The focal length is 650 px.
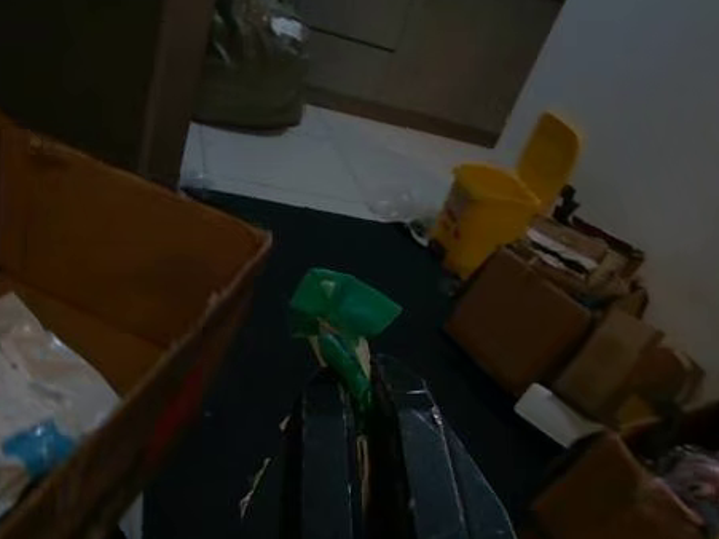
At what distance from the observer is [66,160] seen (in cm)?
55.7

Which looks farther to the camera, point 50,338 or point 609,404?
point 609,404

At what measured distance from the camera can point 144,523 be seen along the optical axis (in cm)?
83.8

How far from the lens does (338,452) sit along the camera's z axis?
2.93 inches

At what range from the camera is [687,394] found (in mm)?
1195

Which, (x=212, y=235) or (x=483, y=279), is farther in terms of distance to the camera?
(x=483, y=279)

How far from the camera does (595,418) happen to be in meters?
1.155

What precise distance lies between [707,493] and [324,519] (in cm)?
84.6

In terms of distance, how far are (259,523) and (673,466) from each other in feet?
2.847

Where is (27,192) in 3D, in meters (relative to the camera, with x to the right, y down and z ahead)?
(-0.305, -0.071, 0.577)

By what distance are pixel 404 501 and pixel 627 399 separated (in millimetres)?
1197

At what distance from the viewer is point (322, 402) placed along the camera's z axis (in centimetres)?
8.4

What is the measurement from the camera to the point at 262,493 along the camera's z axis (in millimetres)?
76

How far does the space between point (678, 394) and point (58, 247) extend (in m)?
1.052

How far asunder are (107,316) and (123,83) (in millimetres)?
339

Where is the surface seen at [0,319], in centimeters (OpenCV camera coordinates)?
(-29.5, 4.1, 51.0)

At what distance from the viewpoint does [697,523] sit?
755mm

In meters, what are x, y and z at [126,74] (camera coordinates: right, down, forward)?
(-0.290, -0.243, 0.796)

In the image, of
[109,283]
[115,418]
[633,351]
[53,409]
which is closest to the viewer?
[115,418]

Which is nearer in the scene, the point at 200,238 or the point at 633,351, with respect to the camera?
the point at 200,238

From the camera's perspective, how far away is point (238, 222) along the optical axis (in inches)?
21.39

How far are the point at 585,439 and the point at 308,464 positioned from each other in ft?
3.017

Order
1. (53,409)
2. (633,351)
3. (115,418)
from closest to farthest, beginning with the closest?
(115,418)
(53,409)
(633,351)
